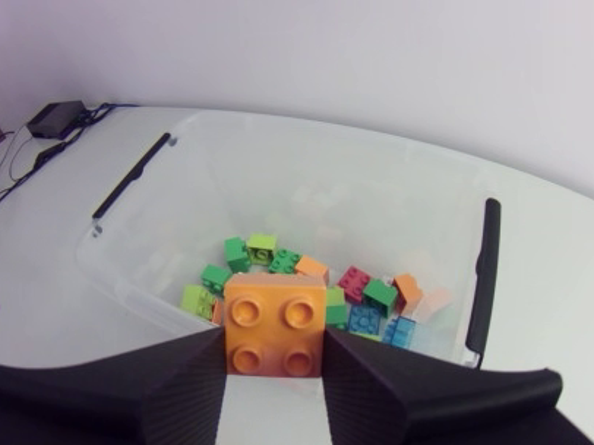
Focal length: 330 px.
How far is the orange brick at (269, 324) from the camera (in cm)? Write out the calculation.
Actual size ~ 2.9 cm
Endpoints: (223, 322), (323, 328)
Apparent size = sqrt((323 - 223)**2 + (328 - 322)**2) = 100 px
Depth = focal length * actual size / apparent size = 330 * 2.9 / 100 = 9.6 cm
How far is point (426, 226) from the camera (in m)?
0.268
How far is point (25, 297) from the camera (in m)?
0.447
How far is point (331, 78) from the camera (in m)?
0.484
